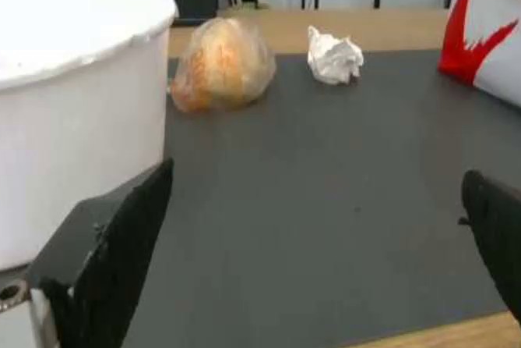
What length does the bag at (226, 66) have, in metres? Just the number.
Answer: 0.100
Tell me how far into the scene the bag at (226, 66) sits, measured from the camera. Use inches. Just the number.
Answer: 14.7
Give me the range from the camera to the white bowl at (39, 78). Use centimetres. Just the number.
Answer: 17.3
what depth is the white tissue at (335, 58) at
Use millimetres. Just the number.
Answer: 415
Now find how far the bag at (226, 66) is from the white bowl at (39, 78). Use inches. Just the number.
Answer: 8.4
